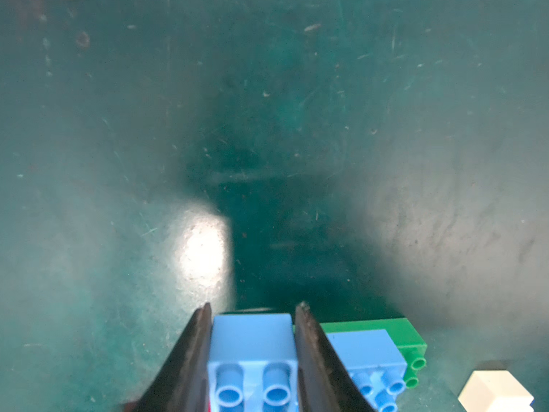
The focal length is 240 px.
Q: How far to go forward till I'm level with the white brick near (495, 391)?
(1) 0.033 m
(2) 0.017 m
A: 1
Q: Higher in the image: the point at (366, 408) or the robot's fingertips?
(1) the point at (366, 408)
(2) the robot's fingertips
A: 2
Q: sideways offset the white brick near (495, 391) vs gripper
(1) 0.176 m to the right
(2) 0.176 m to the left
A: 1
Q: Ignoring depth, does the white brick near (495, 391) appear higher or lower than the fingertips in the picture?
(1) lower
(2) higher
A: 1
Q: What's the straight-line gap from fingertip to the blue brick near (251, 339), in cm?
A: 0.7 cm
